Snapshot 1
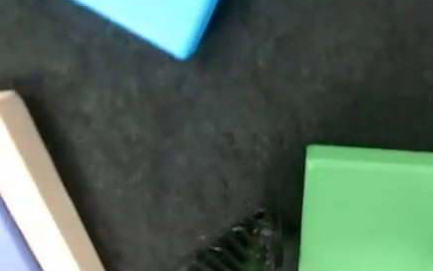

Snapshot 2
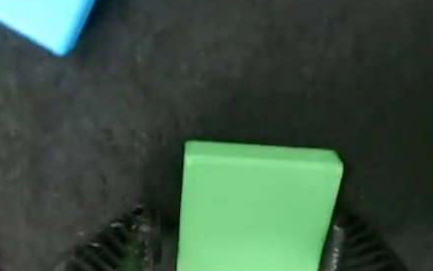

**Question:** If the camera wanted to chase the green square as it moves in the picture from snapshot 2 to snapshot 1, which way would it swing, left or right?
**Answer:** right

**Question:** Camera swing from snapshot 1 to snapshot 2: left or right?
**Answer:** right

